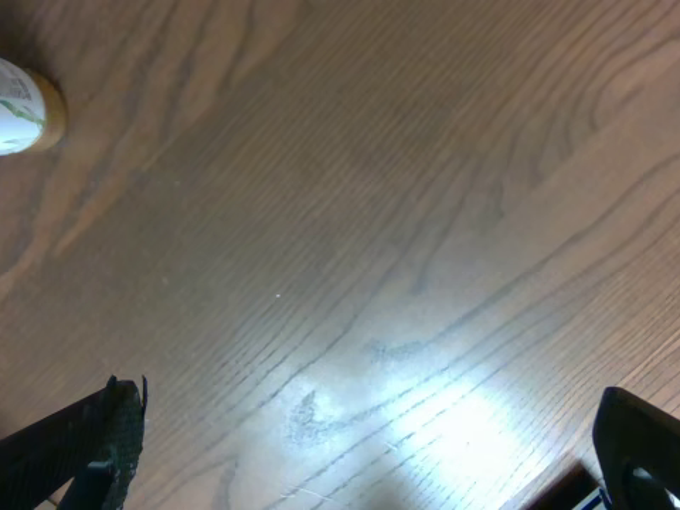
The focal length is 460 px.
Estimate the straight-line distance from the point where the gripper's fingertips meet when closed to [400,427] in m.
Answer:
0.263

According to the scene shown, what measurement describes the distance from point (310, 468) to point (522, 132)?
28.0 cm

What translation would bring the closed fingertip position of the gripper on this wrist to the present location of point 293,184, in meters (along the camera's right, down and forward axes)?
(-0.034, -0.079, 0.199)

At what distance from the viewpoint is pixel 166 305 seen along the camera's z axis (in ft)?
1.001

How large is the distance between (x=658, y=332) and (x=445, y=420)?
177mm

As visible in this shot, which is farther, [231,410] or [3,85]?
[231,410]

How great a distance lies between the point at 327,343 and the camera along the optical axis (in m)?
0.319

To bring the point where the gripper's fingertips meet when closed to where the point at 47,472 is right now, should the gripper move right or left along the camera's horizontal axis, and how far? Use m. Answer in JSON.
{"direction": "left", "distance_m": 0.050}

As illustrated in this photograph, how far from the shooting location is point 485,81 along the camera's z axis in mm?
288

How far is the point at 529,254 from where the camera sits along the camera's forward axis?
316mm

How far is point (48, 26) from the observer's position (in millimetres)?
266

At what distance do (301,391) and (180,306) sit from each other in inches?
3.96

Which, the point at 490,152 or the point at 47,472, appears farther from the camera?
the point at 490,152

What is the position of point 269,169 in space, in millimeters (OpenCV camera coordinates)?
(-43, -54, 291)

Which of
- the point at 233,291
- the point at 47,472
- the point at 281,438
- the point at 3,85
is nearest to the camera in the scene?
the point at 47,472

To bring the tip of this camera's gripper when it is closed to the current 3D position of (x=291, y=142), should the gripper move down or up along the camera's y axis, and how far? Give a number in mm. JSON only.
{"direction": "up", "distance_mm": 104}

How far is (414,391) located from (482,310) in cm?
7.7

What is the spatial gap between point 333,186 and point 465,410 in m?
0.192

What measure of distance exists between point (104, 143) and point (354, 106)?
0.152 metres

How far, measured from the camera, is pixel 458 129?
0.294 m

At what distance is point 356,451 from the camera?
0.339m

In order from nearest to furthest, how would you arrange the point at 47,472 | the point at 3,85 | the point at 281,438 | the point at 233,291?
the point at 47,472 → the point at 3,85 → the point at 233,291 → the point at 281,438

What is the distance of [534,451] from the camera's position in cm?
35.1

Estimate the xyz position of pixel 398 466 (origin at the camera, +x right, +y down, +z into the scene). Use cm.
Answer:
(4.5, 16.0, 34.4)

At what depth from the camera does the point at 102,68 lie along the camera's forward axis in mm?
272

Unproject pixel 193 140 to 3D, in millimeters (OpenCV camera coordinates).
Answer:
(-89, -69, 284)

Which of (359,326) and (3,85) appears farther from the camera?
(359,326)
